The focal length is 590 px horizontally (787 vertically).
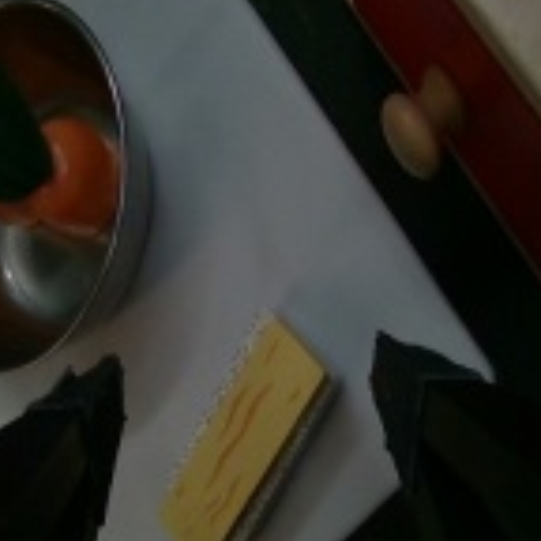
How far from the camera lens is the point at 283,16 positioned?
0.875ft

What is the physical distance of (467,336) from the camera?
0.757 ft

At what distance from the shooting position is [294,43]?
0.26 metres

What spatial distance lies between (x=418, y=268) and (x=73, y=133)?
14.5 cm

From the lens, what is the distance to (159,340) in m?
0.26

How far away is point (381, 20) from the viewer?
0.22 meters

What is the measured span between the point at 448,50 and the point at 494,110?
1.8cm

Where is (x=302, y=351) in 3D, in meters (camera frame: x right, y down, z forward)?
(0.011, 0.022, 0.219)

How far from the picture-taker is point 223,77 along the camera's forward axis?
0.889ft

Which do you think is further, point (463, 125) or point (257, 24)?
point (257, 24)

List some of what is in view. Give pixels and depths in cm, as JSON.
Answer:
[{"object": "yellow block", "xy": [253, 437], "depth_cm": 21.8}]

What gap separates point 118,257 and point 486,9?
5.97 inches

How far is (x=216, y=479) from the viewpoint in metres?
0.22

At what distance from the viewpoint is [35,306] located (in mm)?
277

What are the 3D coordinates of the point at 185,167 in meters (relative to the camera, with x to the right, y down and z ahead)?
(-0.039, -0.035, 0.270)

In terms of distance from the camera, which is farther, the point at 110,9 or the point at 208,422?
the point at 110,9

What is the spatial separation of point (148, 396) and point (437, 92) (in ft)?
0.50

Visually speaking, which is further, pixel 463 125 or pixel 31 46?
pixel 31 46
